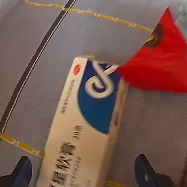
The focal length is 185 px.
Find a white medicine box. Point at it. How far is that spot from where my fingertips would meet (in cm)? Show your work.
Where the fingertips would meet: at (86, 162), depth ≈ 12.9 cm
White medicine box: at (83, 144), depth ≈ 13.2 cm
Ahead = object depth - fingertip depth = 13.2 - 12.9 = 0.3 cm
Right of the fingertips ≈ -0.2 cm
Down from the fingertips ≈ -1.3 cm
Distance = √(ahead² + right² + down²) = √(0.3² + (-0.2)² + (-1.3)²) = 1.3 cm
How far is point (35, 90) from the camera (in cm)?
16.1
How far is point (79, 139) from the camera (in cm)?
13.3
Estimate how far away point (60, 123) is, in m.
0.138
